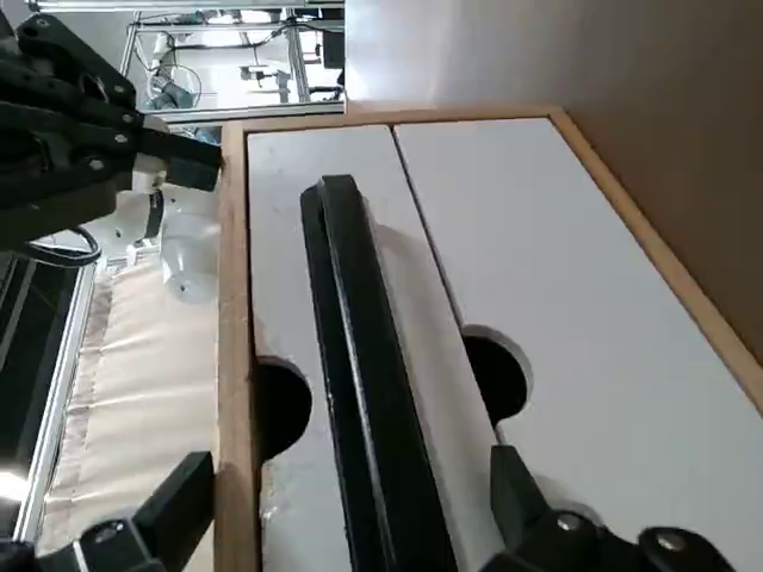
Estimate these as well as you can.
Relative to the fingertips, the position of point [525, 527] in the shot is lower.
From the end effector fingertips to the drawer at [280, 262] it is 4 inches.
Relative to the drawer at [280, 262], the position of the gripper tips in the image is lower.
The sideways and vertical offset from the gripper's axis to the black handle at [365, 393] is 0 inches to the right and 1 inch up.
